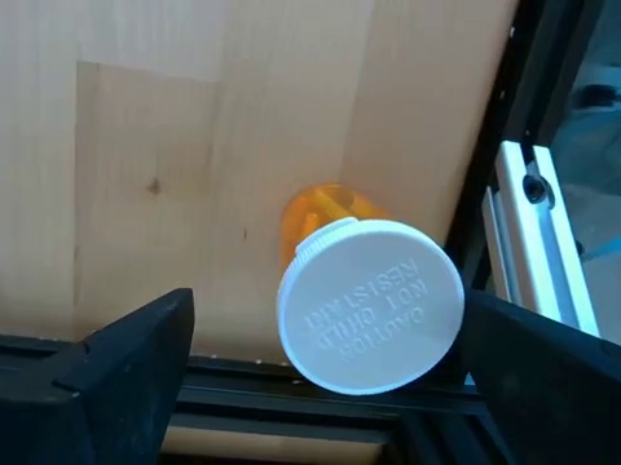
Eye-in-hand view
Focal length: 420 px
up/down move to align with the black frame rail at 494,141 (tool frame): 3.6cm up.
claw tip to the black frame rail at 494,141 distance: 9.9cm.
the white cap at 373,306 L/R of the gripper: Right.
